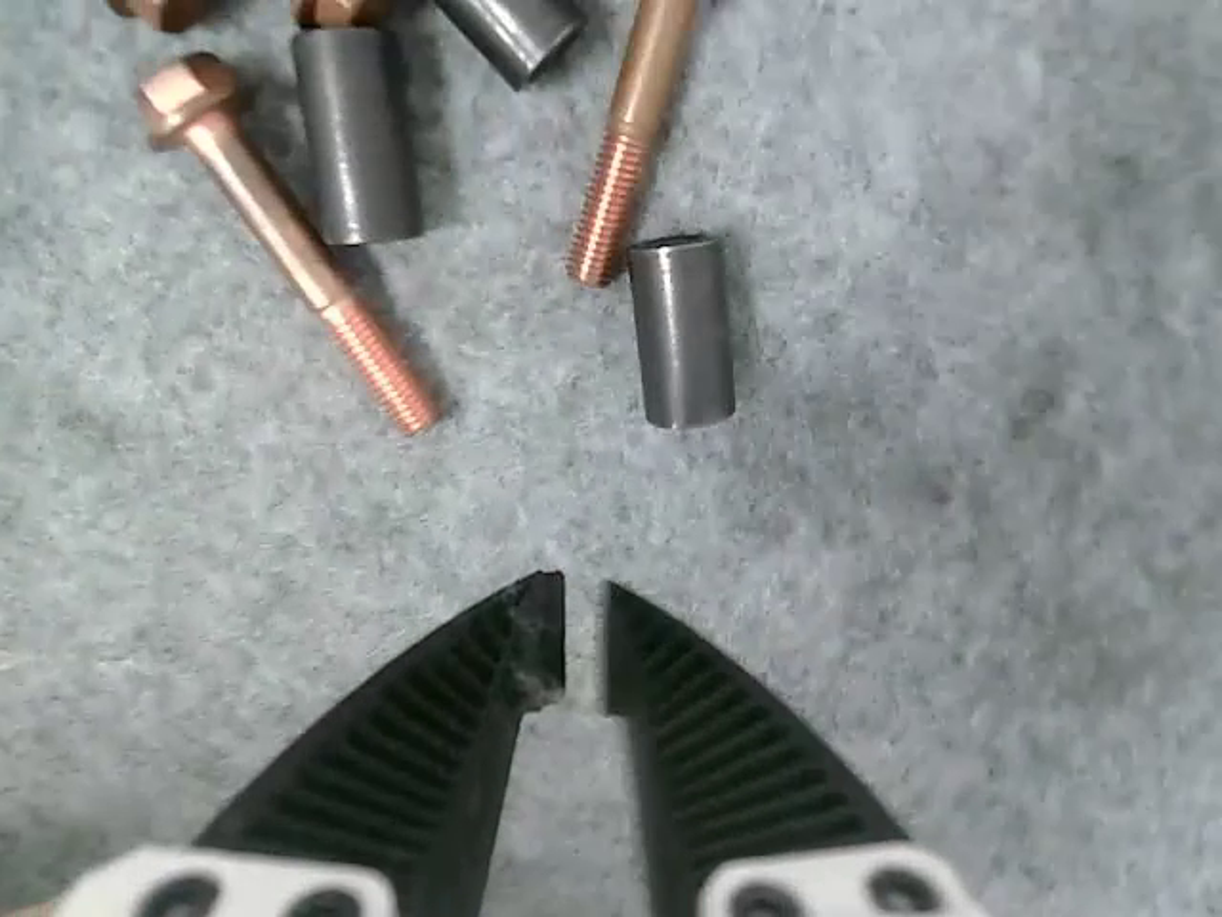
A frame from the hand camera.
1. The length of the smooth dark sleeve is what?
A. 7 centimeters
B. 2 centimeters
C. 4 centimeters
C
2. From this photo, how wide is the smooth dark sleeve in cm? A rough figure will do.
2 centimeters.
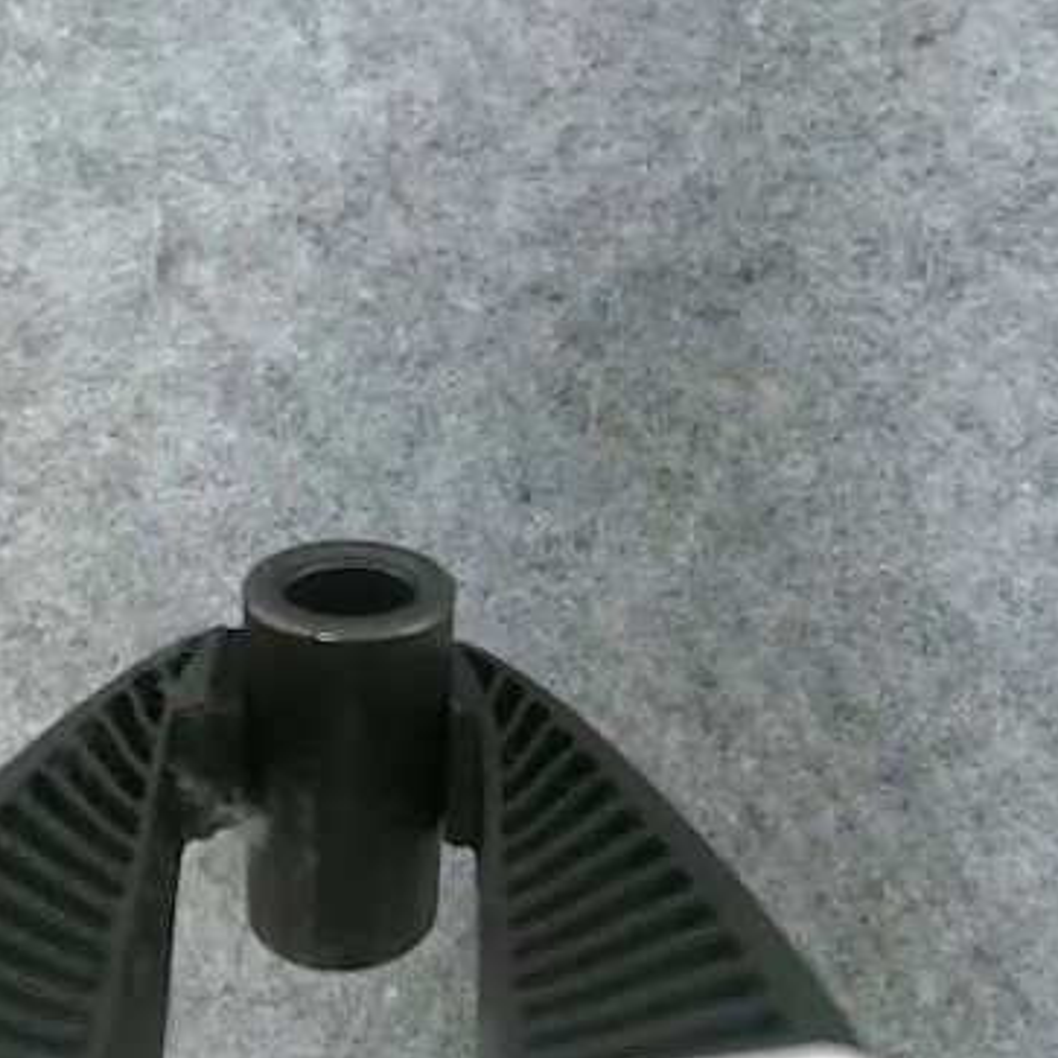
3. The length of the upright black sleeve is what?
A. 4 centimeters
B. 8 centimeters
A
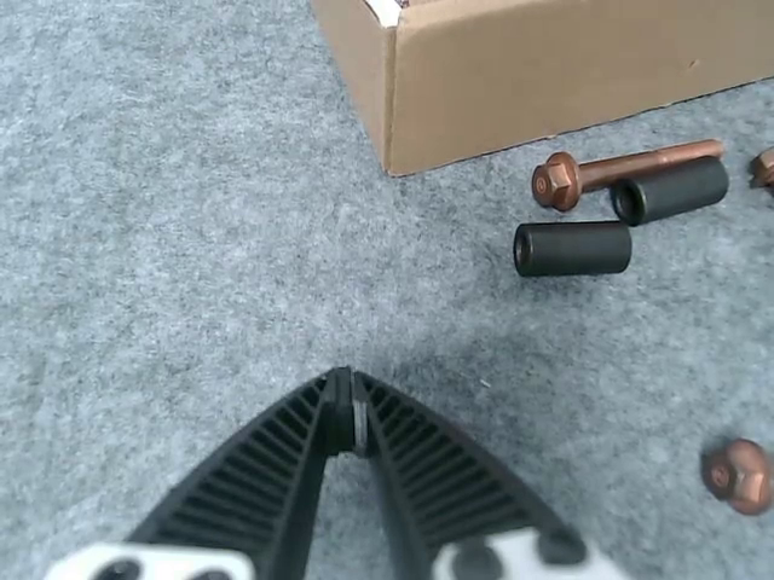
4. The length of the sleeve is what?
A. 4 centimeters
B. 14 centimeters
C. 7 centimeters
A
